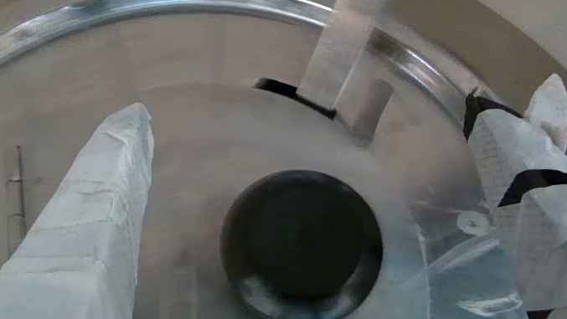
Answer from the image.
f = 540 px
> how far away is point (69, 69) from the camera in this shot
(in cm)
19.1 cm
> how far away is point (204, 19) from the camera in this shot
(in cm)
20.1 cm
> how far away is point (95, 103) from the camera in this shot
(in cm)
18.6 cm
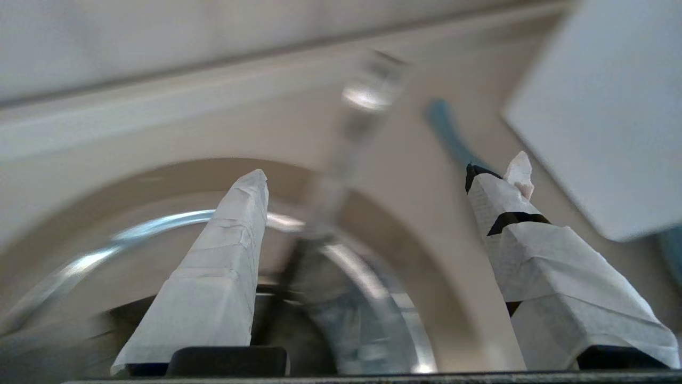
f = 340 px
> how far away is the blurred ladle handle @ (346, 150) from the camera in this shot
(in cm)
26.3 cm
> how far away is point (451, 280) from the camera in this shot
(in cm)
23.6 cm
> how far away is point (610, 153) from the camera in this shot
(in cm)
23.1 cm
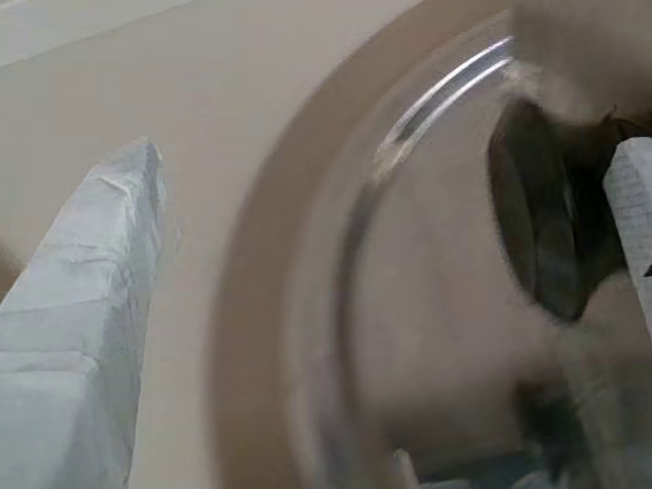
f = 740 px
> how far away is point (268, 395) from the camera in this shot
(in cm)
21.2 cm
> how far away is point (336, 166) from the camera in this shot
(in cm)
23.6 cm
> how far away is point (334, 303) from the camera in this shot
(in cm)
21.9 cm
